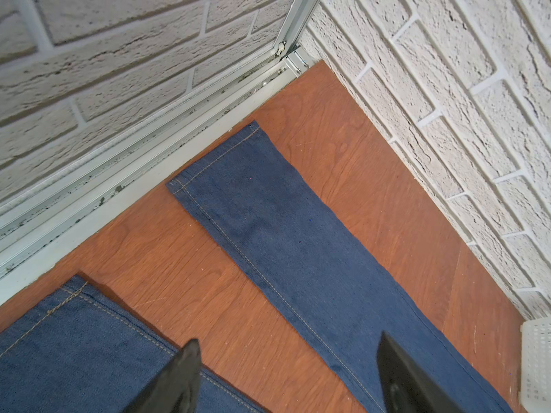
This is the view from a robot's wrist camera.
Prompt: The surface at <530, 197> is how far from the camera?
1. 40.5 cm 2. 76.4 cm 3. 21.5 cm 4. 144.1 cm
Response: 1.

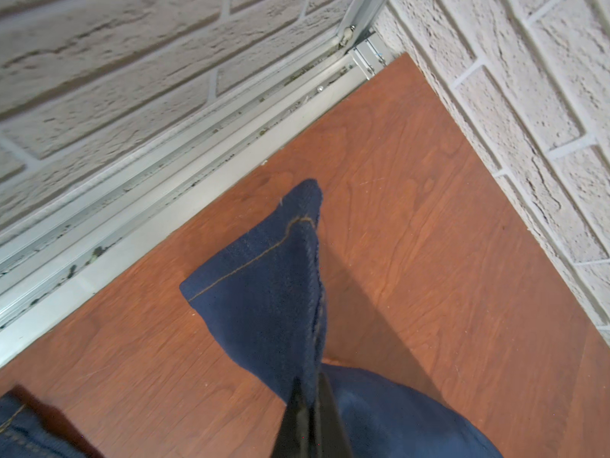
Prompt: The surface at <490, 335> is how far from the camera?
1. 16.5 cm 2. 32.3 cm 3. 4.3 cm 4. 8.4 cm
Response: 2.

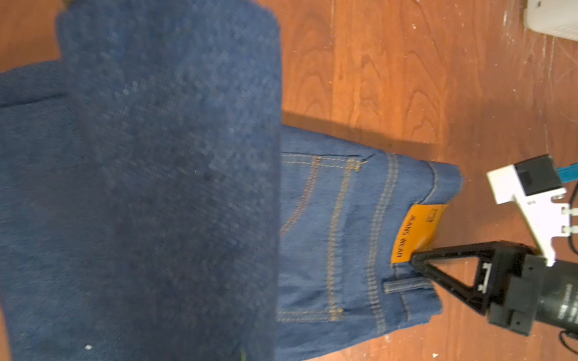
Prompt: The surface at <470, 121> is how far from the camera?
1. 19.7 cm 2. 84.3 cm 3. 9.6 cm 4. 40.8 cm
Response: 4.

